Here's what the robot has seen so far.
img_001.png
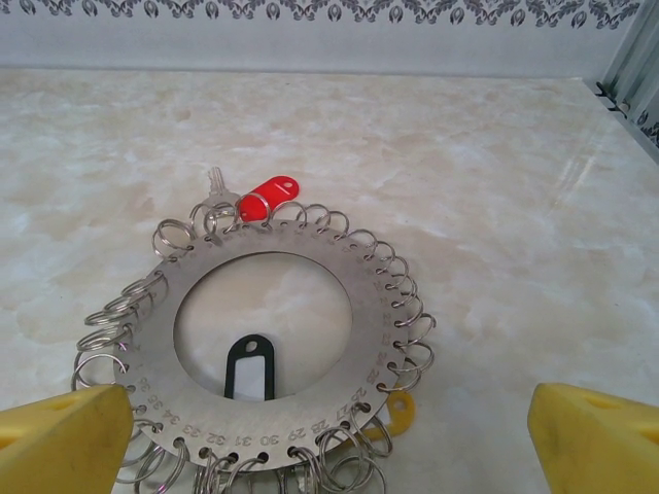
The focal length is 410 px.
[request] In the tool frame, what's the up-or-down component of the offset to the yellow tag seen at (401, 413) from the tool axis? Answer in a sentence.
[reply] From the hand camera's perspective, the yellow tag seen at (401, 413) is offset from the gripper centerline by 66 millimeters down.
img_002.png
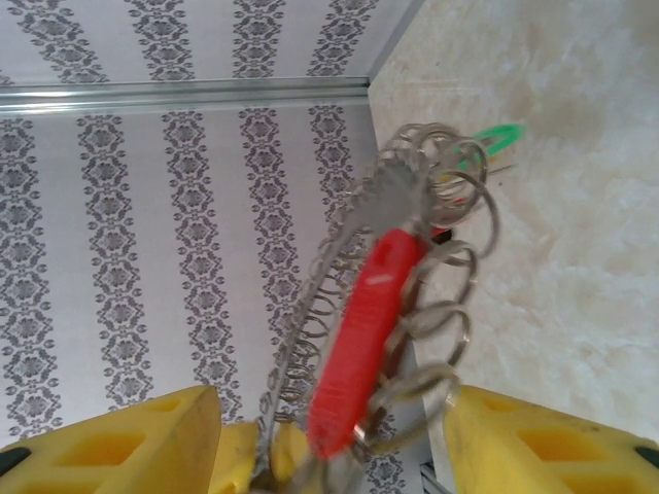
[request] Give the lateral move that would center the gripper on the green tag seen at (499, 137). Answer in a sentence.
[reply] The side-to-side move that centers the gripper on the green tag seen at (499, 137) is 177 millimeters right.
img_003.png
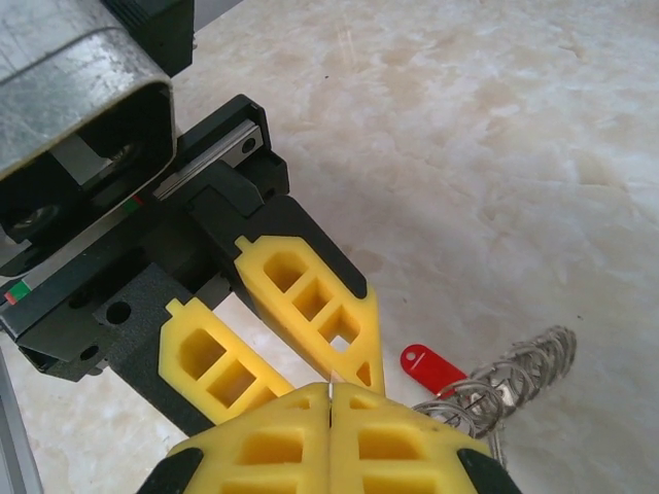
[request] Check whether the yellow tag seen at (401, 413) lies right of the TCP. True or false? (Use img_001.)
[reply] True.
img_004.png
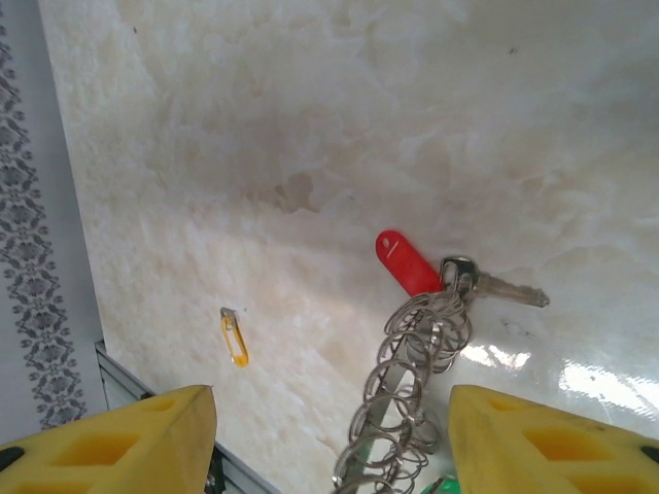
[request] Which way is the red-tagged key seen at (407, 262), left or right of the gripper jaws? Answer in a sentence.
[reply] Aligning the TCP with the red-tagged key seen at (407, 262) requires a shift to the right.
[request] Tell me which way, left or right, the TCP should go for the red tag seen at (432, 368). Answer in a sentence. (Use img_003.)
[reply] Aligning the TCP with the red tag seen at (432, 368) requires a shift to the right.
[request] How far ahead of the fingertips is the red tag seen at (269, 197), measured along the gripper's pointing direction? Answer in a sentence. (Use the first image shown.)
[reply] Projected onto the approach axis, the distance from the fingertips to the red tag seen at (269, 197) comes to 184 millimeters.
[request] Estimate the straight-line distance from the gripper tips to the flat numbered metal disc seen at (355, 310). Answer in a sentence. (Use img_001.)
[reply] The gap between the jaw tips and the flat numbered metal disc seen at (355, 310) is about 115 millimeters.
